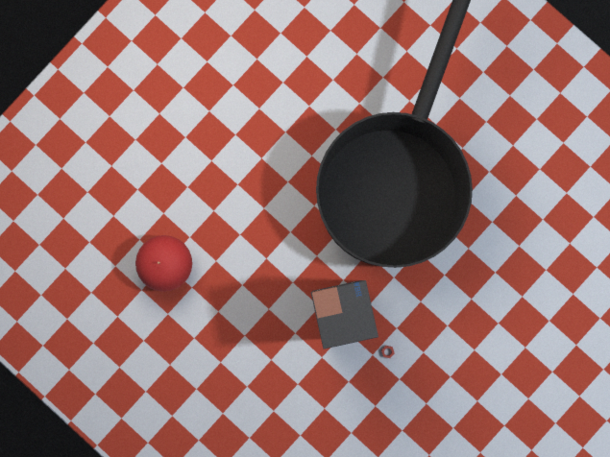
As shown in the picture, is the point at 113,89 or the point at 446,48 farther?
the point at 113,89

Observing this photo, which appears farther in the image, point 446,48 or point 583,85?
point 583,85

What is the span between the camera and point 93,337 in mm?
1330

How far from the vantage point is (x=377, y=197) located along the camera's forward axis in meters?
1.33

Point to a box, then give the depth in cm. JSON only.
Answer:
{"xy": [344, 314], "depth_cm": 112.4}

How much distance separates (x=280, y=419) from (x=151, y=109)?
469mm

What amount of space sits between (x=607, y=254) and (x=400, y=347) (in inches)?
12.44

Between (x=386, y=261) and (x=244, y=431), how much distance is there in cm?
30.7

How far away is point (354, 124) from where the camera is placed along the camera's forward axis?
1.22m

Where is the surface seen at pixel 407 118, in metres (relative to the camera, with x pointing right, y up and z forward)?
(0.134, 0.143, 1.241)

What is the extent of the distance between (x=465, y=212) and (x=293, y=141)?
27.0cm

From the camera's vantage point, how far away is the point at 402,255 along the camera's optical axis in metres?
1.32

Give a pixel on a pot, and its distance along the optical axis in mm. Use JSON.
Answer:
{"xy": [399, 175], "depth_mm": 1331}

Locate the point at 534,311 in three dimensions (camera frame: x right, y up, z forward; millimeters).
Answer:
(319, -115, 1322)

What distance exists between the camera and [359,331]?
1122 mm

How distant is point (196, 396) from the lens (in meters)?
1.32

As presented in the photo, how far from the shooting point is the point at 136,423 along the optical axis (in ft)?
4.34

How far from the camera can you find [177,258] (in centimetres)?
126.9

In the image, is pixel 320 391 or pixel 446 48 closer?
pixel 446 48
